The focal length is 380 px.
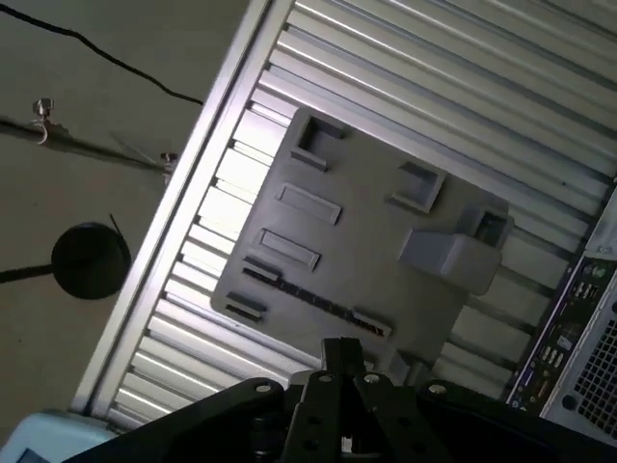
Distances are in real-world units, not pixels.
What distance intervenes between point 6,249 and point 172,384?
3.711 ft

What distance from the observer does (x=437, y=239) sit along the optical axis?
0.257m

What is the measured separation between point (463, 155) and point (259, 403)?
12.55 inches

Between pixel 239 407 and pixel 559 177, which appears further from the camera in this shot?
pixel 559 177

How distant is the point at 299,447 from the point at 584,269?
0.358 metres

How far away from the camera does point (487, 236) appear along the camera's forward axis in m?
0.332

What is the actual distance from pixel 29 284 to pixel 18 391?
1.152ft

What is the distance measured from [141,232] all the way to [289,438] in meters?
1.192

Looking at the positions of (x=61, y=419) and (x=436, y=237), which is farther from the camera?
(x=61, y=419)

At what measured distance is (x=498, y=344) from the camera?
0.361m

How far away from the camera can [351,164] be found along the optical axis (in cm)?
34.8

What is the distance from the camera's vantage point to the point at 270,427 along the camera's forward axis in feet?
0.355

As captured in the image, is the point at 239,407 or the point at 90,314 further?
the point at 90,314

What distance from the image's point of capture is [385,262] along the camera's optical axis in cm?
35.1

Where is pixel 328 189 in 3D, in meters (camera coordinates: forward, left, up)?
(0.348, -0.017, 0.042)

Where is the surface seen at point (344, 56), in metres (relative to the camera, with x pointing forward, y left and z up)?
(0.351, -0.033, 0.166)

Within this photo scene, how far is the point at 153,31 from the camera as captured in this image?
1.126 meters

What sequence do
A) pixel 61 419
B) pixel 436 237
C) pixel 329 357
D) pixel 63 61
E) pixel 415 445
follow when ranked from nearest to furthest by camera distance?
pixel 415 445 < pixel 329 357 < pixel 436 237 < pixel 61 419 < pixel 63 61

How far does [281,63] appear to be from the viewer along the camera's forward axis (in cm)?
35.2

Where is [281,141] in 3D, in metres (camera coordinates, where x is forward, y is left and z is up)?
(0.350, 0.025, 0.086)

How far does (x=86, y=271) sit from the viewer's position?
1.135 meters

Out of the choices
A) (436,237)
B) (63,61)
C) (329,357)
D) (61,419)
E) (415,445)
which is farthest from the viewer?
(63,61)

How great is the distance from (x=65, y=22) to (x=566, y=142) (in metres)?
1.361
